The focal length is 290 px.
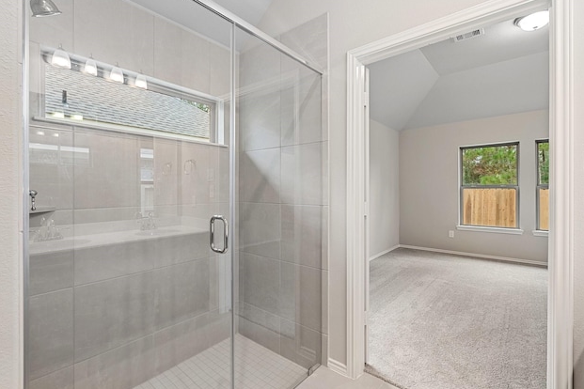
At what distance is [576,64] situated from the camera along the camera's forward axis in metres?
1.20

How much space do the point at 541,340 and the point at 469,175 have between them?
3599mm

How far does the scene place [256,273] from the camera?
1976 millimetres

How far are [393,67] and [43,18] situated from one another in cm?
369

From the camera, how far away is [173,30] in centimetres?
165

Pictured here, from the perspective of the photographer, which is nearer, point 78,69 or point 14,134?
point 14,134

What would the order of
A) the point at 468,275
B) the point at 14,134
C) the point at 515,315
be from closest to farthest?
the point at 14,134
the point at 515,315
the point at 468,275

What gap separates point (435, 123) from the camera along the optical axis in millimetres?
5448

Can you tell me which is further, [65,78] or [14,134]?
[65,78]

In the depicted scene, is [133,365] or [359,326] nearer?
[133,365]

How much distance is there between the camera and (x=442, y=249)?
5.45 meters

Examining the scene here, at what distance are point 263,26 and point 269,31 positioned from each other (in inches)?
4.3

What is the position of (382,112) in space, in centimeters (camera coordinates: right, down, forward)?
(152, -139, 490)

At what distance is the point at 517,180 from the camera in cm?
483

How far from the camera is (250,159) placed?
1.90m

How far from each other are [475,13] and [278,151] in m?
1.30

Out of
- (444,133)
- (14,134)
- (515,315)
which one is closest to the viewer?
(14,134)

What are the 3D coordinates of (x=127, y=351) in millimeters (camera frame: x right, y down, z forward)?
(-889, 852, 1582)

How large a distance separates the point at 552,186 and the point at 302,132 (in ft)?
4.52

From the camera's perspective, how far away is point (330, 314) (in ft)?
6.61

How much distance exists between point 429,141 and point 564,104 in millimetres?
4645

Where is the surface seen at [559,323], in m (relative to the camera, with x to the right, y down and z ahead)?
(1.15, 0.56, 1.24)

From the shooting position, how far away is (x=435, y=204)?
552cm
